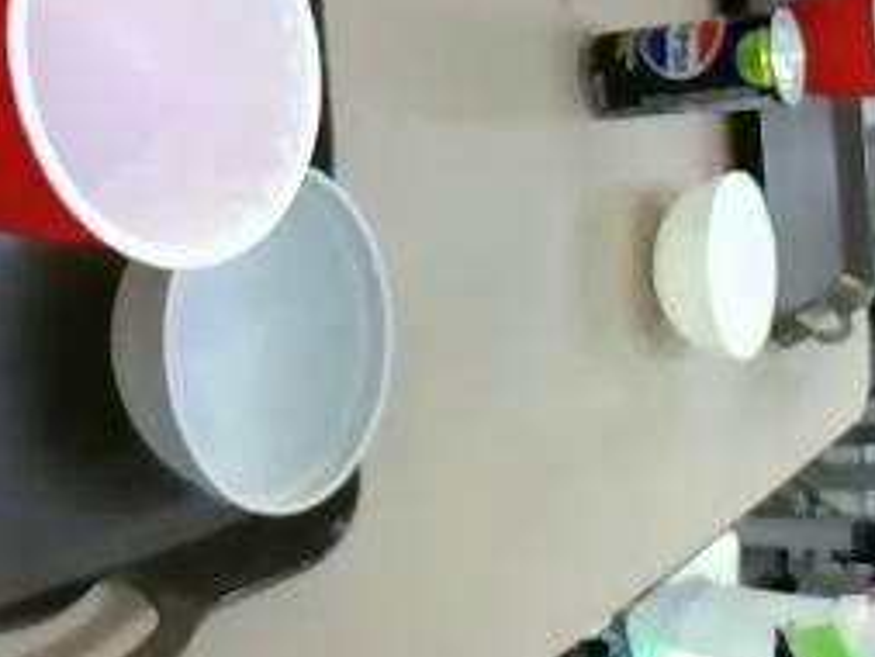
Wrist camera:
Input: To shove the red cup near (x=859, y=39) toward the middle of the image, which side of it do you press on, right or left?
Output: Right.
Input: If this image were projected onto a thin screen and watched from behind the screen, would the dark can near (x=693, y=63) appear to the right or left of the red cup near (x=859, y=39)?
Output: Right.
